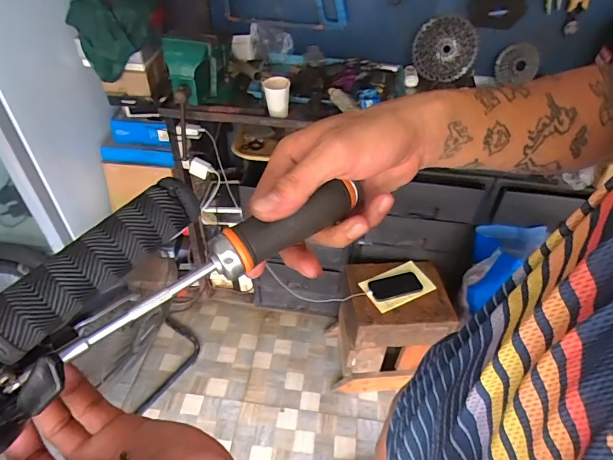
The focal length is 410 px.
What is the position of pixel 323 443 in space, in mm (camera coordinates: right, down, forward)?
(57, 705, 1354)

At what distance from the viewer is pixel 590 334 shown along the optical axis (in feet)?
0.753

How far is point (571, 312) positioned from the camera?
261mm

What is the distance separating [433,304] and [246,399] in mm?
728

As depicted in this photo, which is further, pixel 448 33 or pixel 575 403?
pixel 448 33

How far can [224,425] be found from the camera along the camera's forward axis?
1.418m

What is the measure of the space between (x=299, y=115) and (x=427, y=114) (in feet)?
2.874

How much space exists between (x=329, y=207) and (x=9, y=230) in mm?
1600

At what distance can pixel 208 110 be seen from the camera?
1.089 meters

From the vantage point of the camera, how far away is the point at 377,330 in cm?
122.5

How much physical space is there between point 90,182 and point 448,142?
1.512 m

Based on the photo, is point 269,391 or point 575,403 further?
point 269,391

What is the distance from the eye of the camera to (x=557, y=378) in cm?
25.0

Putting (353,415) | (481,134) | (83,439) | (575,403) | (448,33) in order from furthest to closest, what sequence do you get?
(353,415) > (448,33) > (481,134) > (83,439) > (575,403)

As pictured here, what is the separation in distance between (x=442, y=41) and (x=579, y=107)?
1.025m

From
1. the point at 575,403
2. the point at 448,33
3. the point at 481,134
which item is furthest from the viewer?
the point at 448,33

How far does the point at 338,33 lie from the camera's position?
1.288 m

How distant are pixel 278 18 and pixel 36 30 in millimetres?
683

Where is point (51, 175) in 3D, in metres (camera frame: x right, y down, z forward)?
(-0.882, -0.188, 1.421)

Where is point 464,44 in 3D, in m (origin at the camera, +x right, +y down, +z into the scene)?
(0.479, -0.561, 1.246)

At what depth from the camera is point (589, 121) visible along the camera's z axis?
0.345 metres

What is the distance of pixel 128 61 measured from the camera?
1230mm

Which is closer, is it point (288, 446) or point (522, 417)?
point (522, 417)
